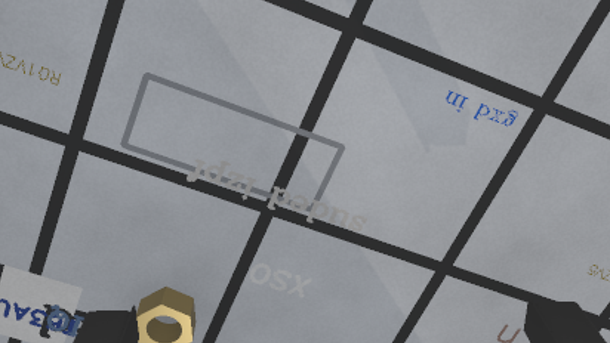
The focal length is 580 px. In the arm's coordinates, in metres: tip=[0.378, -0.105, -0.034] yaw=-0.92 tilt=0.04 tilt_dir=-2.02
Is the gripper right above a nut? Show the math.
Nut: pixel (162, 330)
Spot straight below the gripper: (323, 260)
Error right in the picture ≈ -0.049 m
Error up in the picture ≈ -0.022 m
Picture right, in the arm's axes = (cos(yaw), sin(yaw)) = (cos(-0.92), sin(-0.92)) = (0.606, -0.796)
Picture up, in the arm's axes = (-sin(yaw), cos(yaw)) = (0.796, 0.606)
Move = error right · picture right + error up · picture up = -0.049 · (0.606, -0.796) + (-0.022) · (0.796, 0.606) = (-0.047, 0.026) m
New position = tip + move = (0.378, -0.105) + (-0.047, 0.026) = (0.331, -0.079) m
Distance to move = √((-0.047)² + 0.026²) = 0.054 m
Lined up (within 0.02 m)? 0.054 ≥ 0.02, so no
